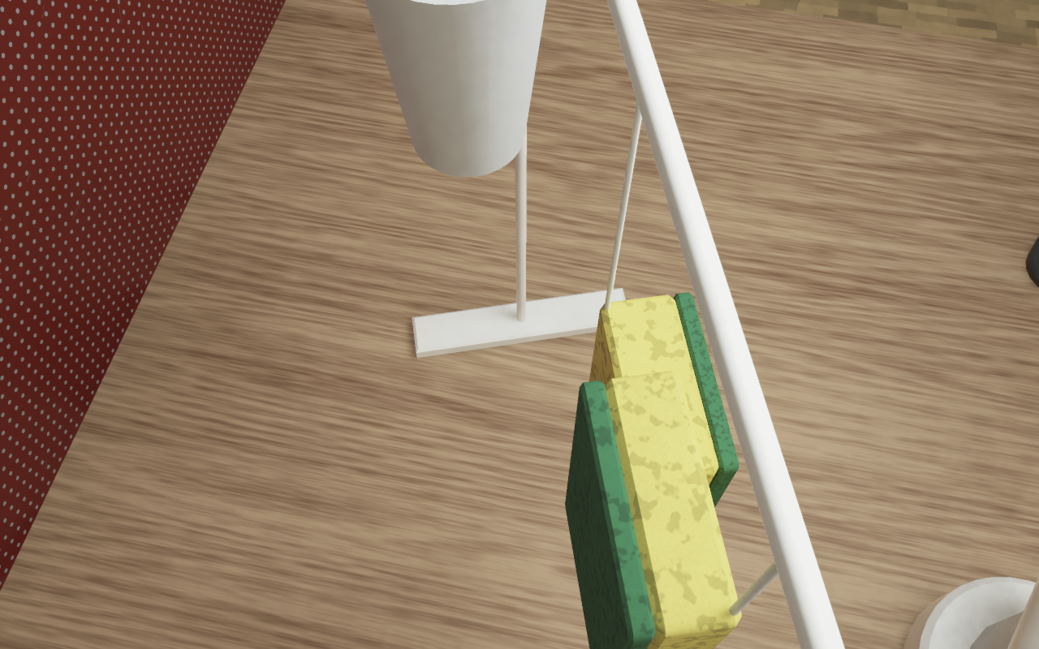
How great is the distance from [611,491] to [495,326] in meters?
0.46

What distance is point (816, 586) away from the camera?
146 millimetres

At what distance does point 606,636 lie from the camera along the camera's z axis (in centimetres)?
23.2

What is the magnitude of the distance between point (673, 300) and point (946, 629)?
36.5cm

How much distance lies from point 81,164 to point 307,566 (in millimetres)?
301

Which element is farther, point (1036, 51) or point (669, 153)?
point (1036, 51)

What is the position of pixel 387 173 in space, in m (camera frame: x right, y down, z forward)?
(-0.110, -0.126, 0.747)

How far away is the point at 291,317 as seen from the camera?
0.68 meters

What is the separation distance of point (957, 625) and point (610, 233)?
14.31 inches

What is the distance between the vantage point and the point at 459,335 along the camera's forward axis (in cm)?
65.9

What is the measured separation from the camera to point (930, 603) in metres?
0.57

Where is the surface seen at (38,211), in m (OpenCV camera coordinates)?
(-0.295, -0.069, 0.551)

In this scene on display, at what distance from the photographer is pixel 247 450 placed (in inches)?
24.74

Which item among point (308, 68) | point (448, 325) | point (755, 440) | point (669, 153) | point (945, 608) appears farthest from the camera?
point (308, 68)

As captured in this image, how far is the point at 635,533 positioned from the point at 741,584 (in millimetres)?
415

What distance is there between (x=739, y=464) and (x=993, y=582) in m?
0.17

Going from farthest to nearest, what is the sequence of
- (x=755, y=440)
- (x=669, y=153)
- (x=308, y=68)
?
(x=308, y=68)
(x=669, y=153)
(x=755, y=440)

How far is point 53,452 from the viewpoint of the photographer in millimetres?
613

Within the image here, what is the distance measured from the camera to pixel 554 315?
0.67m

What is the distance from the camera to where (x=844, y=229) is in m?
0.72

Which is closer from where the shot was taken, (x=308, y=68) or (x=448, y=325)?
(x=448, y=325)

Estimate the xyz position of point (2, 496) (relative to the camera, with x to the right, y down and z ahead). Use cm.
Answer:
(-32.6, 10.8, 56.7)

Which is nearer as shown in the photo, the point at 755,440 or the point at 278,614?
the point at 755,440
